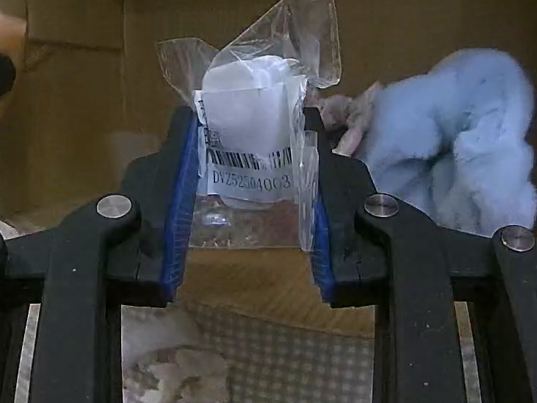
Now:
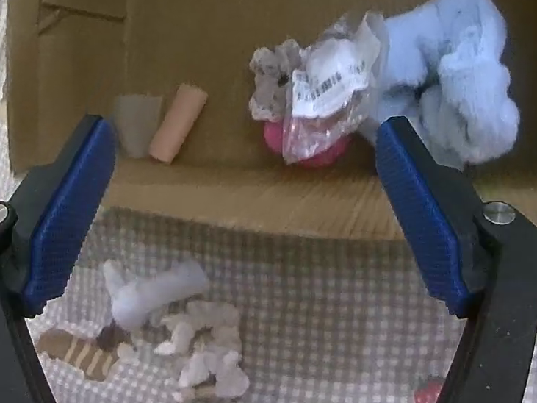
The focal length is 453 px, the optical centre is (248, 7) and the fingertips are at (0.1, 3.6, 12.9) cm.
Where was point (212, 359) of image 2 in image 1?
out of view
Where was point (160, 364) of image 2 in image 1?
out of view
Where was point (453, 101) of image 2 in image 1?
[468, 187]
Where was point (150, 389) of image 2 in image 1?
out of view
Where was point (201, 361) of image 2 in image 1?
out of view
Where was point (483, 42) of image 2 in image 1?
[507, 120]
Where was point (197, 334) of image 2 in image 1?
[184, 384]
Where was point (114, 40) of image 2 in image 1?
[111, 73]
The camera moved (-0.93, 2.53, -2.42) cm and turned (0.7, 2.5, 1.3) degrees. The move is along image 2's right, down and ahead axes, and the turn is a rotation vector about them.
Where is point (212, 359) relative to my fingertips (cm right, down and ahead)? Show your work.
Same point in image 1: out of view, so can't triangulate
Estimated depth ≈ 18.1 cm
Right of the camera ≈ -1.8 cm
Down from the camera ≈ 18.2 cm
From the fingertips = (right, down, depth) - fingertips = (-1.8, 18.2, 18.1) - (0.1, 3.6, 12.9) = (-1.9, 14.6, 5.2) cm
If I closed now, would that point be between the fingertips? no
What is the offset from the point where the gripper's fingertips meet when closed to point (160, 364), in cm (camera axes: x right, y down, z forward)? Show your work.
Same point in image 1: out of view, so can't triangulate
Estimated depth ≈ 20.3 cm
Right of the camera ≈ -5.2 cm
Down from the camera ≈ 21.2 cm
From the fingertips = (right, down, depth) - fingertips = (-5.2, 21.2, 20.3) - (0.1, 3.6, 12.9) = (-5.3, 17.6, 7.4) cm
If I closed now, would that point be between the fingertips? no
